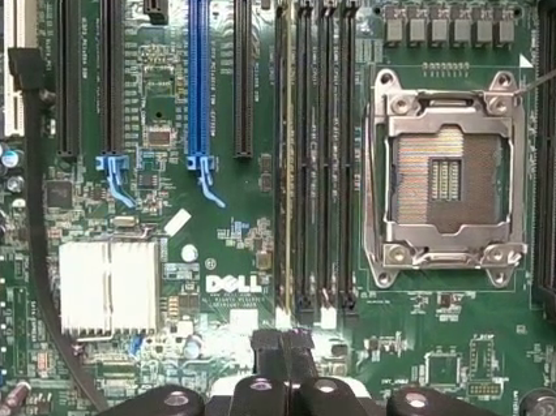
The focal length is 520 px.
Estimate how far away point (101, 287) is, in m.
0.238
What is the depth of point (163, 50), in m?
0.245
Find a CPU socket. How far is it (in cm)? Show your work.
Location: (443, 150)
Edge pixels: (444, 90), (444, 267)
Span in the image = 267 - 90 = 177 px
Real span: about 8.4 cm
Depth = focal length * real span / span in the image = 520 * 8.4 / 177 = 24.7 cm
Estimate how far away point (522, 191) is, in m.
0.248
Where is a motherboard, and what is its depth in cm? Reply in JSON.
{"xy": [295, 140], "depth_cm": 24.4}
